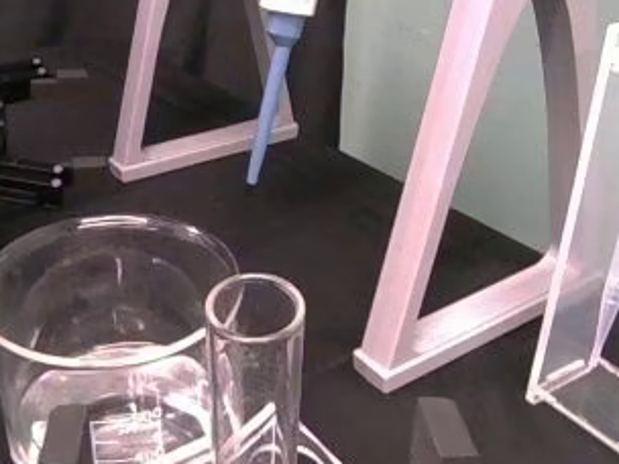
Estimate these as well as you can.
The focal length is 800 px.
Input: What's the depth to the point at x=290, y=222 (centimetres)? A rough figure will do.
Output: It's roughly 57 cm from the lens.
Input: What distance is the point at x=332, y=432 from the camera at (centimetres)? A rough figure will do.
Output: It's 40 cm away.
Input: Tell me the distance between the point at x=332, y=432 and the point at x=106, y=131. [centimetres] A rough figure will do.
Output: It's about 39 cm.
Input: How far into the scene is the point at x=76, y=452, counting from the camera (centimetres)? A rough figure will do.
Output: That's 14 cm.
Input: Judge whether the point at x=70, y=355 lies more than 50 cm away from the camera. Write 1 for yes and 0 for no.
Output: 0
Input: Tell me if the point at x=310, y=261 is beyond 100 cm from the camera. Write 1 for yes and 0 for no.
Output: 0
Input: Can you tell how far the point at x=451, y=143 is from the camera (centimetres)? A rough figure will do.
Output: That's 37 cm.
